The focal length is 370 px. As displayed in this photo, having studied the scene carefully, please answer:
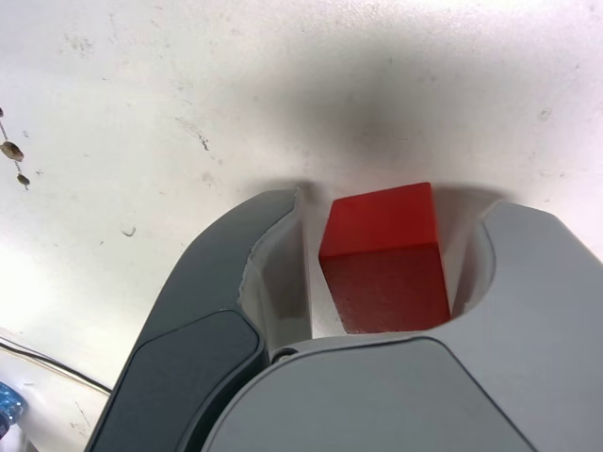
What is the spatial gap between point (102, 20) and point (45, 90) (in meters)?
0.046

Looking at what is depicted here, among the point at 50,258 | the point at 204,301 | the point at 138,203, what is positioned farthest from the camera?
the point at 50,258

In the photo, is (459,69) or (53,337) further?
(53,337)

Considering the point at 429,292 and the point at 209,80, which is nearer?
the point at 429,292

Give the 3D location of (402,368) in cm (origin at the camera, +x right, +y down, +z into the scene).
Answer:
(1.6, 2.2, 5.6)

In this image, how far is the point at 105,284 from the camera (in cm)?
22.7

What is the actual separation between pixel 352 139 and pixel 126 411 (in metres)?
0.113

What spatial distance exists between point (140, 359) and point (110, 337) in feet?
0.749

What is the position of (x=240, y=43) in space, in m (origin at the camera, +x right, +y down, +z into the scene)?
(-0.020, -0.064, 0.129)

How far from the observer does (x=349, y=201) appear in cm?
14.5

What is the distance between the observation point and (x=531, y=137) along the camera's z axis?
0.125 m

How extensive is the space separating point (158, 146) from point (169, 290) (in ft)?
0.321

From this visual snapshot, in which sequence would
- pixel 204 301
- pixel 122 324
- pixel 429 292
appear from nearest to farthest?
pixel 204 301 → pixel 429 292 → pixel 122 324

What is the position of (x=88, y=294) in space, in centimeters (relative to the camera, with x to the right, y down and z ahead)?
(-13.7, 4.4, 23.7)

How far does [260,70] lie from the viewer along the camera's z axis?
13.2 cm

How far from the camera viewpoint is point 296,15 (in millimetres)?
120

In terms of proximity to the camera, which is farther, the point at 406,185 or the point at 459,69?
the point at 406,185

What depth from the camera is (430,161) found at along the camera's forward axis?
0.453ft

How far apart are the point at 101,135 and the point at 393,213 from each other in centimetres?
13.1

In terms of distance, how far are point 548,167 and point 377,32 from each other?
0.077m

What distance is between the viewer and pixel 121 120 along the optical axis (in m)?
0.157

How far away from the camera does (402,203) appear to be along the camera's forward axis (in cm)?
13.1

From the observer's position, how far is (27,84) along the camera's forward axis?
6.14 inches
